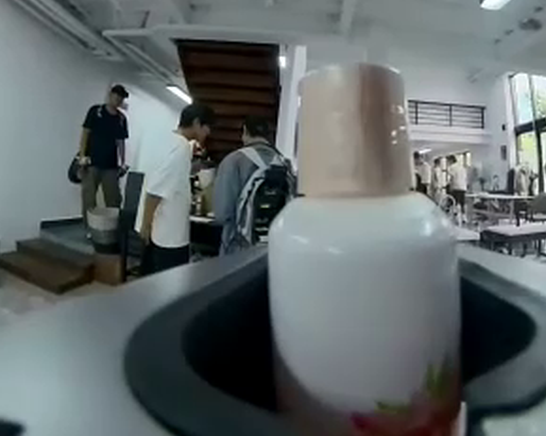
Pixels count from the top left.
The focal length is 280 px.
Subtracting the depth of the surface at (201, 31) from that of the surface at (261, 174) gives -0.96 m.
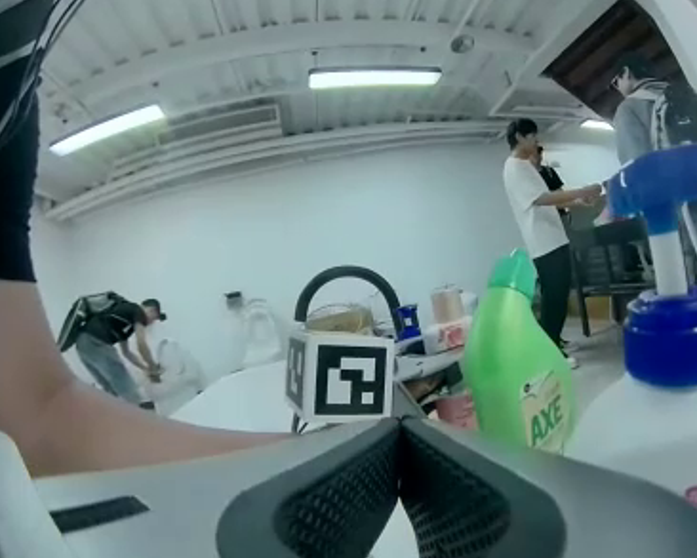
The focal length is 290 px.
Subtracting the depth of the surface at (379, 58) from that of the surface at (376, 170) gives 0.99 m.
